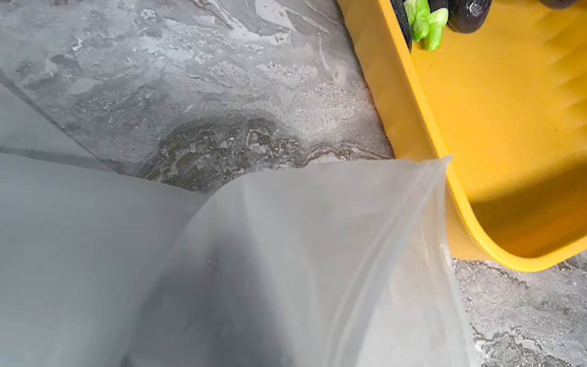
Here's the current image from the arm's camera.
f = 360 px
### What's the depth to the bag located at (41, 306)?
About 0.200 m.

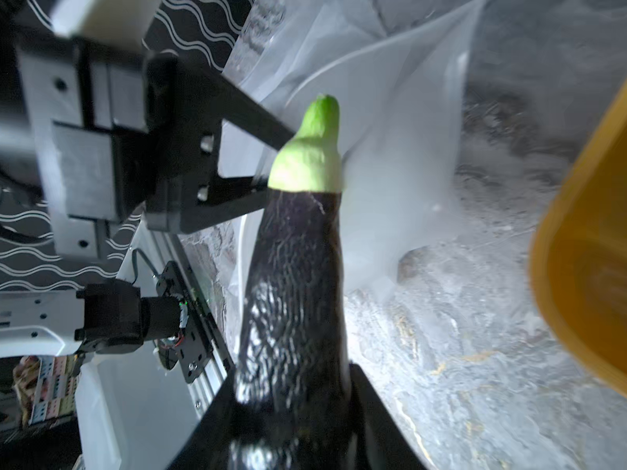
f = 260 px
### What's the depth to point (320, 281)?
About 0.073 m.

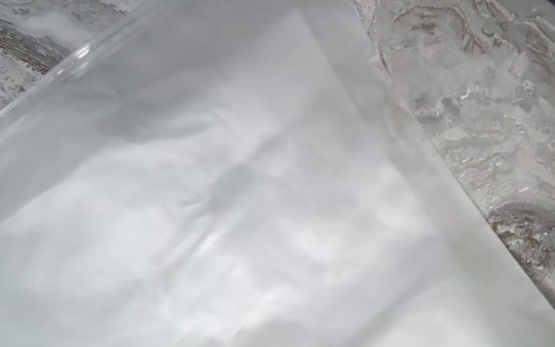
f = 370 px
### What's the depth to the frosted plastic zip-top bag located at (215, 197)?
About 0.214 m.

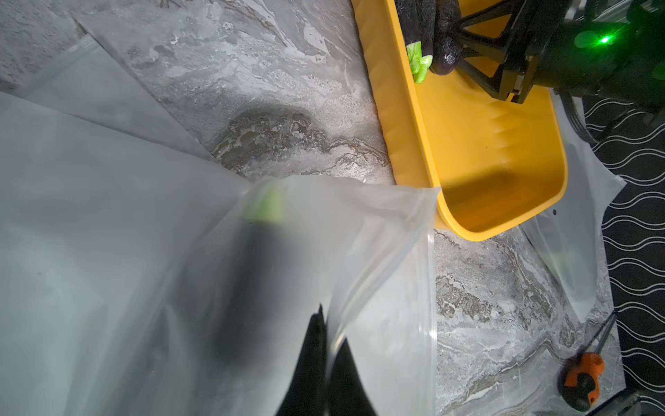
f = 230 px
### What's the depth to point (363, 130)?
About 0.263 m.

